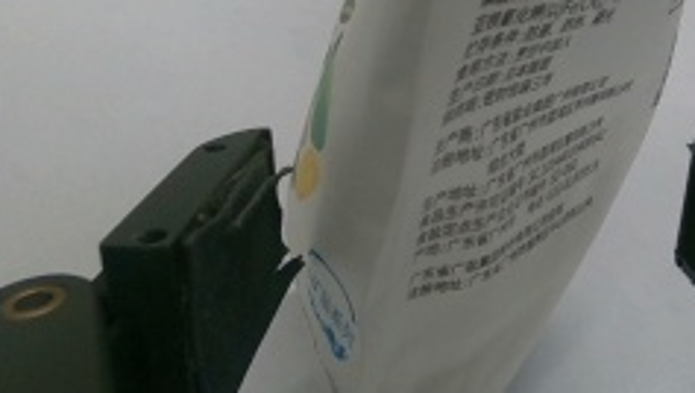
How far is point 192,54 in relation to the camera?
0.675 feet

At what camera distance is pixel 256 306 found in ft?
0.31

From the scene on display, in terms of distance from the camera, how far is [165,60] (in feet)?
0.66

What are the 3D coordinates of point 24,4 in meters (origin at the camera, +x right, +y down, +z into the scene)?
(-0.099, -0.060, 0.213)

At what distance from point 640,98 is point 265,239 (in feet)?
0.21

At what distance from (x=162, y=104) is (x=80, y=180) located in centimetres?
3.3

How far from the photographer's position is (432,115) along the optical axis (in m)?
0.07

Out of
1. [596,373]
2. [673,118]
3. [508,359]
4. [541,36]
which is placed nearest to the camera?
[541,36]

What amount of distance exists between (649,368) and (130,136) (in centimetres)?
14.8

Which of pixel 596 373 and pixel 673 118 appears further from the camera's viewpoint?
pixel 673 118

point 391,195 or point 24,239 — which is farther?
point 24,239

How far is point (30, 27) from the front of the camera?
0.21 meters

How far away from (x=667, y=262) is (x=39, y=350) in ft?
0.52

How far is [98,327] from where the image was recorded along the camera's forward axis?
0.238 feet

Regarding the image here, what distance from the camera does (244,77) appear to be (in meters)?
0.20

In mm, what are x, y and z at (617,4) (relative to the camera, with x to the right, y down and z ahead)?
(36, -25, 80)

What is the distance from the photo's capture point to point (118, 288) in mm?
77

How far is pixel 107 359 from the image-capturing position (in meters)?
0.07

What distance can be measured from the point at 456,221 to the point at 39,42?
0.16 m

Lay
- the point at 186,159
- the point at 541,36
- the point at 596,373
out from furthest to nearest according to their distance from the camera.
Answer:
the point at 596,373, the point at 186,159, the point at 541,36

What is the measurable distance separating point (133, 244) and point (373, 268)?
0.098 ft

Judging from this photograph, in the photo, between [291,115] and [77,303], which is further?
[291,115]

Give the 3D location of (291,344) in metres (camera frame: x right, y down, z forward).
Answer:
(-0.012, 0.033, 0.147)
